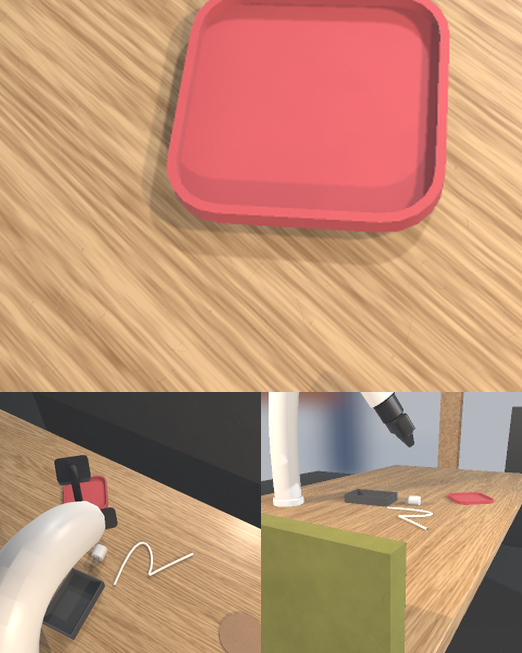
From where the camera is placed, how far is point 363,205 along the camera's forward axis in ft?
1.234

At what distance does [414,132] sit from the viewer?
389 millimetres

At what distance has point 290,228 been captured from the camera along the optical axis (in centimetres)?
37.9

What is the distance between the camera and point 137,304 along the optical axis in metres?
0.371

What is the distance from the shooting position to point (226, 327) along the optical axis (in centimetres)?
36.2

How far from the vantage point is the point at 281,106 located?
404 mm

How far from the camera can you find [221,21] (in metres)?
0.430

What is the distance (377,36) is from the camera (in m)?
0.415

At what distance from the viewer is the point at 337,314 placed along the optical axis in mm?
359

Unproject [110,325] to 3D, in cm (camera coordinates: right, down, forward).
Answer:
(-6.3, 5.5, 36.8)
